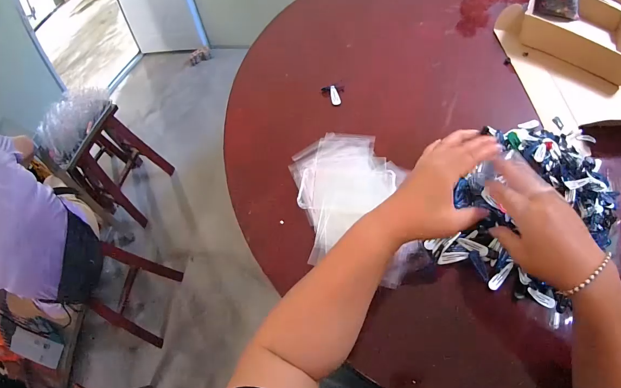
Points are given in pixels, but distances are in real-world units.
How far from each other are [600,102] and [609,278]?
503 millimetres

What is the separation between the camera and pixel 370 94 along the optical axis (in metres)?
0.569

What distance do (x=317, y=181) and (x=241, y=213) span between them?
127mm

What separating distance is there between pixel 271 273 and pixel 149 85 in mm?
2341

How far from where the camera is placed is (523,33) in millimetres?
571

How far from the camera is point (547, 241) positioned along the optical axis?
0.239 meters

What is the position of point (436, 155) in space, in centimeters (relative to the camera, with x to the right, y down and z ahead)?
(13.5, -4.2, 34.2)

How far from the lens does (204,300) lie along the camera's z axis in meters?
1.356

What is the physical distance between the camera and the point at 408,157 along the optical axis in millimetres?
493

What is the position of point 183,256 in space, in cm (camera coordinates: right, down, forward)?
(-59.1, 28.3, 143.5)

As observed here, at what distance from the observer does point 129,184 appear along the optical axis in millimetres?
1802

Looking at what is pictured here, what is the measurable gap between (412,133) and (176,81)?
2.161m

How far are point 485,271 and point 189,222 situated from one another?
1.450 metres

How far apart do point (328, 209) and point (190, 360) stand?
1.162 m

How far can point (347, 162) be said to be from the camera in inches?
19.49

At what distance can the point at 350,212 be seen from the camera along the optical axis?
44.5 centimetres

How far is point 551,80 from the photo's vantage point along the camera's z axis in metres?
0.521

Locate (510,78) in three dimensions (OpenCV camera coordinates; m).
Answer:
(0.383, -0.229, 0.540)
